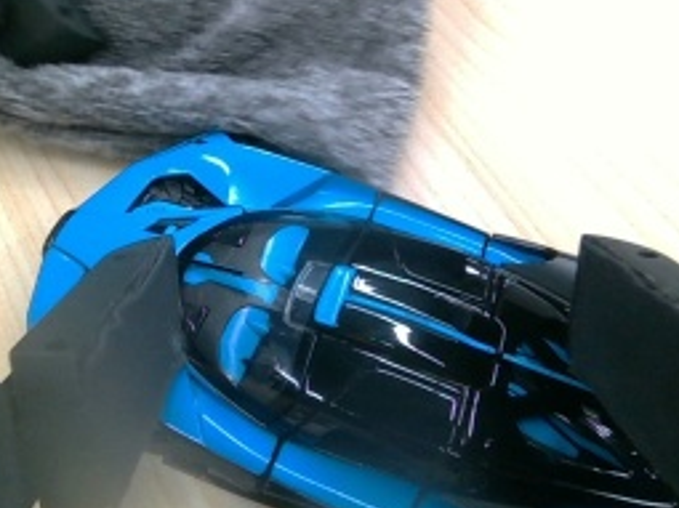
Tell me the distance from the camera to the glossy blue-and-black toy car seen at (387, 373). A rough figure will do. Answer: approx. 9 centimetres
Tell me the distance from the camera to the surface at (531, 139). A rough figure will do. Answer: approx. 17 centimetres
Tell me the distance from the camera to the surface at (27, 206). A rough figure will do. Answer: approx. 14 centimetres
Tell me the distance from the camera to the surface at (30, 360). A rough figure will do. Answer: approx. 6 centimetres
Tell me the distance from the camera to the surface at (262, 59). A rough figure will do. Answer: approx. 14 centimetres
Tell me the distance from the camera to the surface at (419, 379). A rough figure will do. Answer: approx. 9 centimetres
